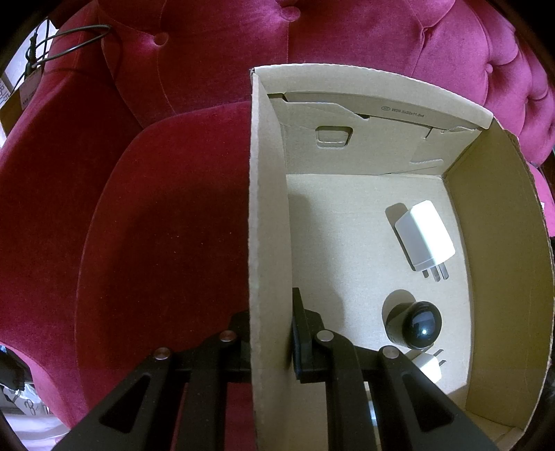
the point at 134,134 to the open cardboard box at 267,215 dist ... 37.1 cm
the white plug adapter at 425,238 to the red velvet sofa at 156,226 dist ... 25.5 cm
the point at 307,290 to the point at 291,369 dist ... 8.9 cm
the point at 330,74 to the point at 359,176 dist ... 11.9 cm
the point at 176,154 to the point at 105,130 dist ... 15.1 cm
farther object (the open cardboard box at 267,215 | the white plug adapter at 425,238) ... The white plug adapter
